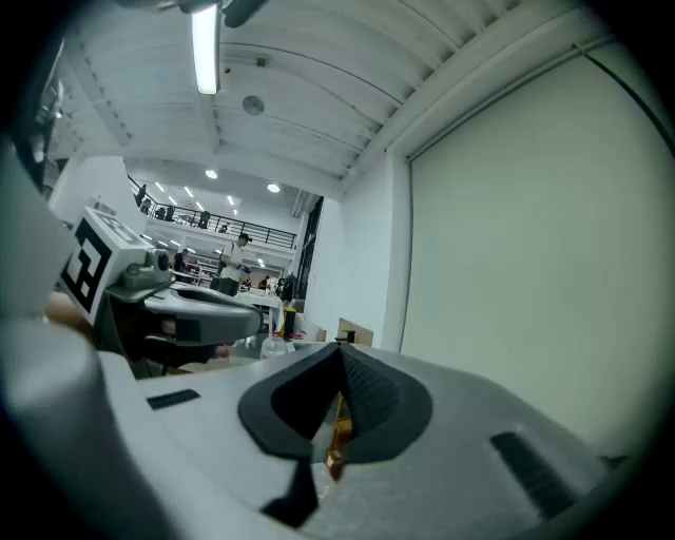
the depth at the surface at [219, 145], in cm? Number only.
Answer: 157
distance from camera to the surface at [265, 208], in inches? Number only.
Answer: 261
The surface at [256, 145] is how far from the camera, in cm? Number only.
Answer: 167
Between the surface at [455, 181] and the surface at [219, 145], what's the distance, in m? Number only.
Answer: 2.78
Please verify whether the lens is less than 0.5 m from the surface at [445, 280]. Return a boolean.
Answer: False
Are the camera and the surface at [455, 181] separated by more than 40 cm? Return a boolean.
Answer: True
